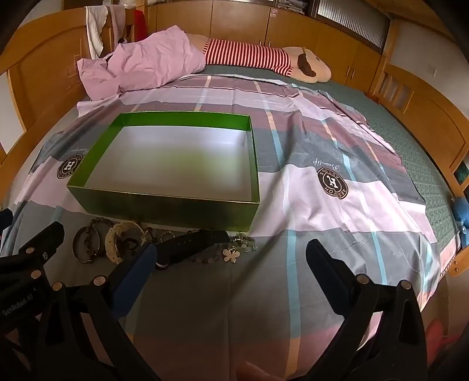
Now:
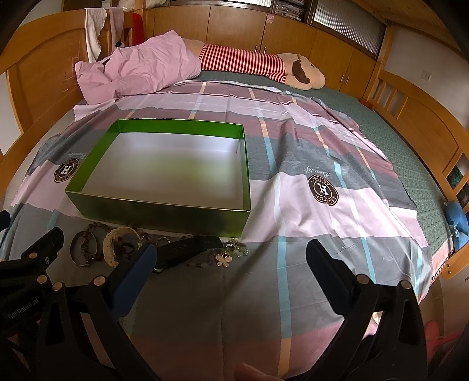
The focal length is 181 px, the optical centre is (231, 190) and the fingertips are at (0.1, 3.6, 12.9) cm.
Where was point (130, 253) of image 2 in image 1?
[134, 248]
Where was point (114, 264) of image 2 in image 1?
[117, 260]
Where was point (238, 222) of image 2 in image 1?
[246, 215]
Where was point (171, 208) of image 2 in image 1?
[176, 201]
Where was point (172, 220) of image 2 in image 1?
[177, 214]
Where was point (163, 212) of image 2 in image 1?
[168, 205]
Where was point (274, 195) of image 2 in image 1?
[283, 188]
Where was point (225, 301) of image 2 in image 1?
[232, 298]
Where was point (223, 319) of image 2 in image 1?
[229, 318]
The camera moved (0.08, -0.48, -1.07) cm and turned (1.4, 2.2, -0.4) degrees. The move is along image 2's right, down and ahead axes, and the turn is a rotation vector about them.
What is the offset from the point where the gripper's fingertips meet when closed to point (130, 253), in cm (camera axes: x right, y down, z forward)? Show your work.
In image 1: (134, 248)
Lens distortion: too large to triangulate
Estimated depth ≈ 21.7 cm
Right of the camera ≈ -14.4 cm
Down from the camera ≈ 8.8 cm
From the fingertips = (right, down, depth) - fingertips = (-14.4, 8.8, 21.7) - (0.1, 3.6, 12.9) = (-14.5, 5.2, 8.8) cm
Between the fingers? no
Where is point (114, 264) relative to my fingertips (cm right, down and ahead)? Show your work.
In image 1: (117, 260)
Lens distortion: too large to triangulate
Estimated depth ≈ 18.0 cm
Right of the camera ≈ -14.9 cm
Down from the camera ≈ 9.3 cm
From the fingertips = (right, down, depth) - fingertips = (-14.9, 9.3, 18.0) - (0.1, 3.6, 12.9) = (-15.0, 5.7, 5.1) cm
Between the fingers? no
